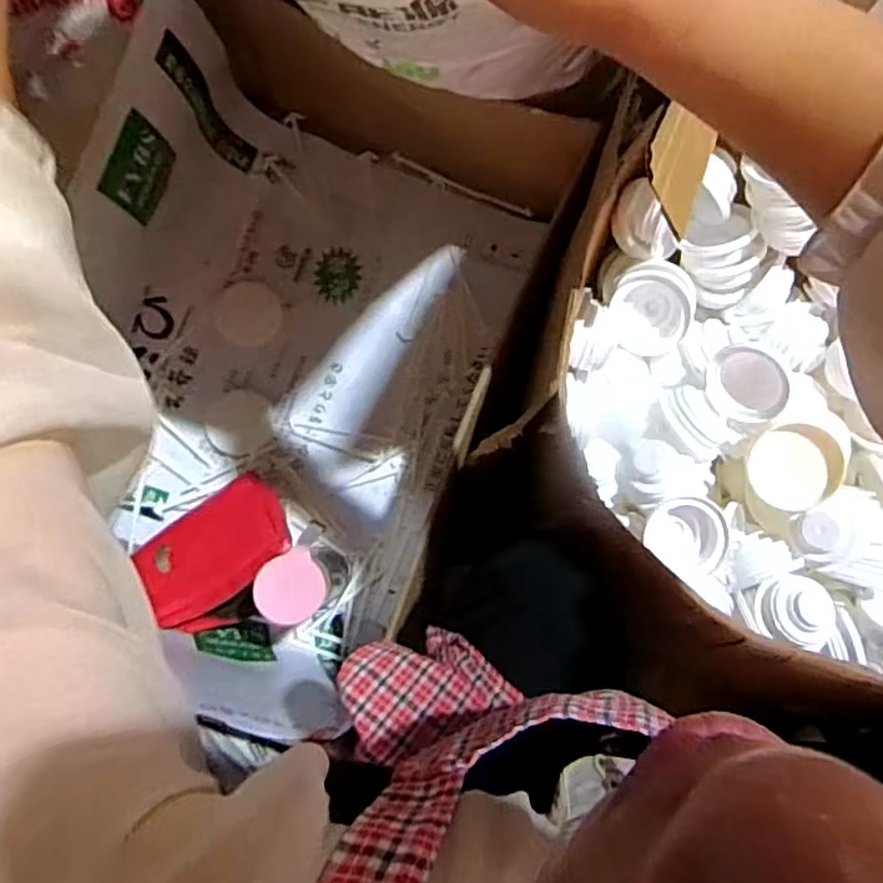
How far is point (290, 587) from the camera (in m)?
0.678
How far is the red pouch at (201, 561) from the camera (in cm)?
81.0
